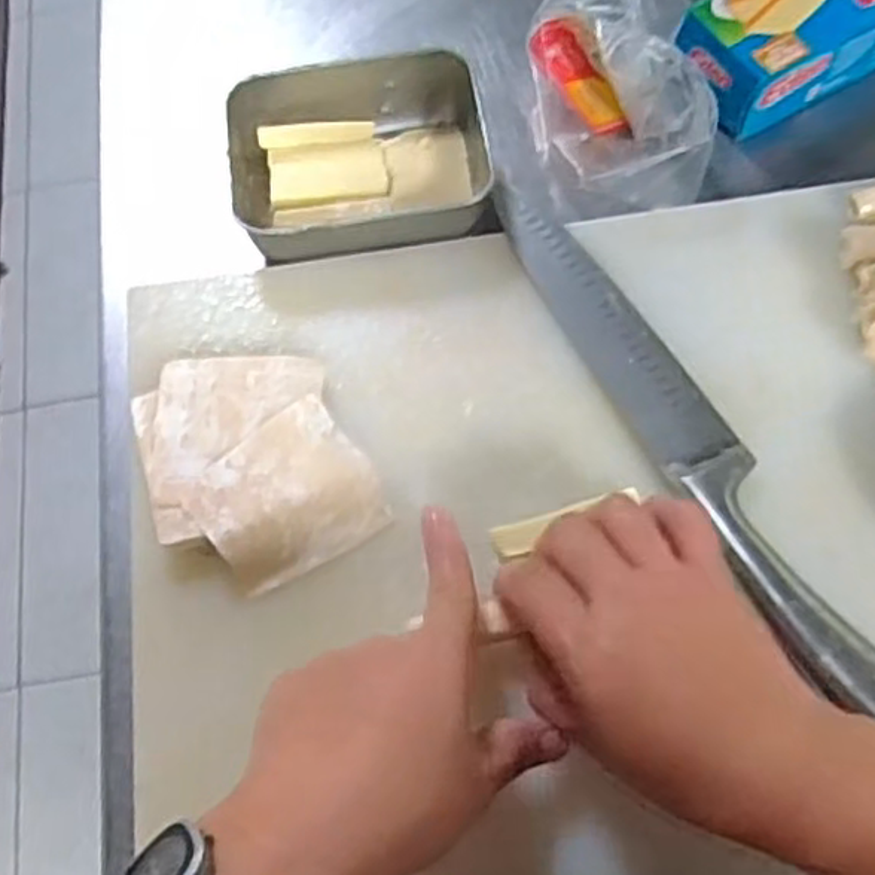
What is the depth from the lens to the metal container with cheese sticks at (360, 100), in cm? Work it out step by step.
Edge pixels: (229, 170), (487, 134)
Physical size across the view ≈ 14.1 cm
Size in pixels = √((487 − 229)² + (170 − 134)²) = 260 px
Focal length ≈ 990 px
Distance = focal length × physical size ÷ size in pixels = 990 × 14.1 ÷ 260 = 53.7 cm
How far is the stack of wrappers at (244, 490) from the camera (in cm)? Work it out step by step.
Edge pixels: (144, 478), (379, 478)
Physical size across the view ≈ 10.8 cm
Size in pixels = 379 − 144 = 235 px
Distance = focal length × physical size ÷ size in pixels = 990 × 10.8 ÷ 235 = 45.5 cm
